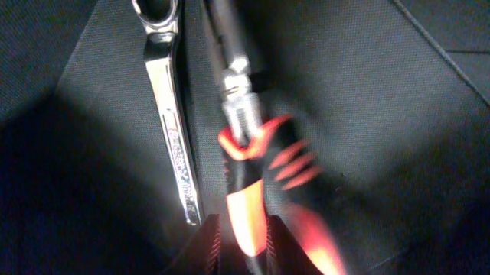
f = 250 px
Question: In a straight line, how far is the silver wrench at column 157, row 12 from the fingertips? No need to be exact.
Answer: Close to 4 inches.

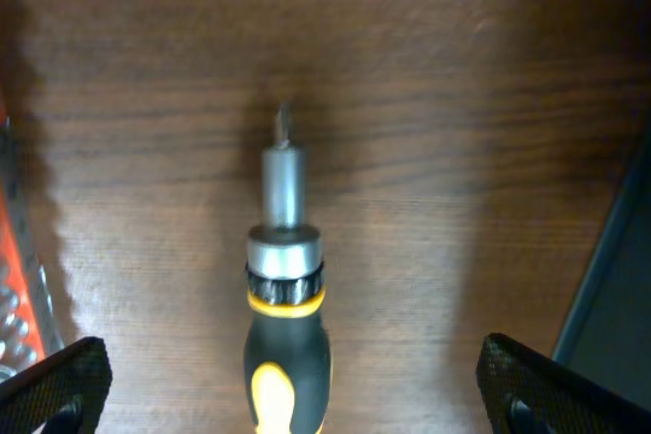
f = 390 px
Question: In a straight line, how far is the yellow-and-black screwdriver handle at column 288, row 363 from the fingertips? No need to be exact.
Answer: Close to 1 inch.

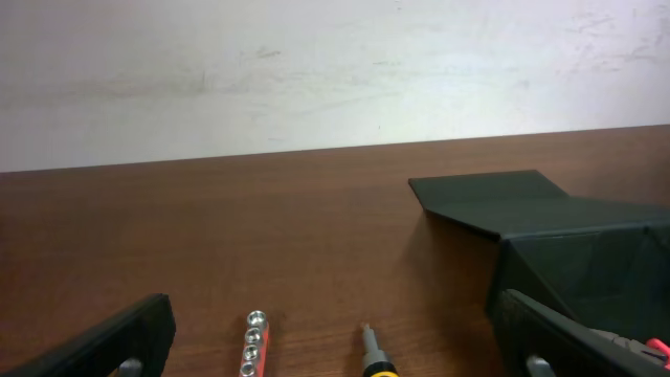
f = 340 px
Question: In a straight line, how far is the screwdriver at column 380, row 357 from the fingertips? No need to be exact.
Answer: Close to 7 inches.

